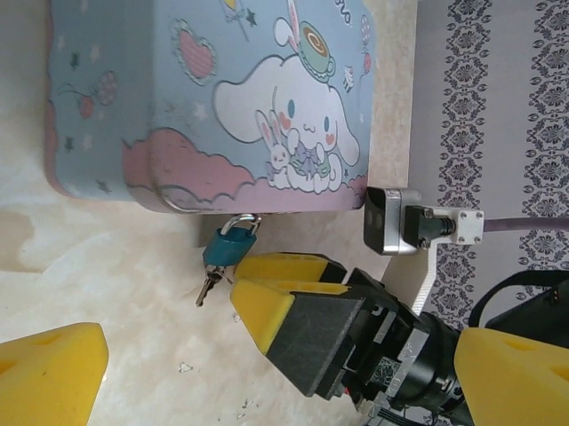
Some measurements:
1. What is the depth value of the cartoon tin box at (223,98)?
around 12.3 cm
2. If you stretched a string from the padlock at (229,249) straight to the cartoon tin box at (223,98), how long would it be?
around 10.1 cm
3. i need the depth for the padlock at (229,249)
around 20.3 cm
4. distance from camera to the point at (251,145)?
around 13.7 cm
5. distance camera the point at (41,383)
around 7.0 cm
